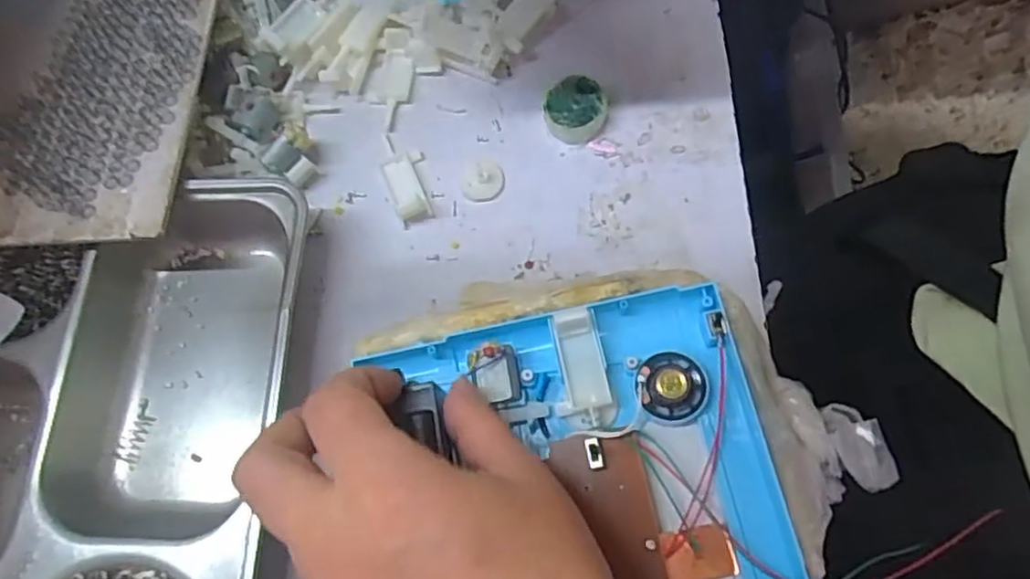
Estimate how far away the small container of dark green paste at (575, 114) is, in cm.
36.5
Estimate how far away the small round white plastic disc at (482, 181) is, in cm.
36.2
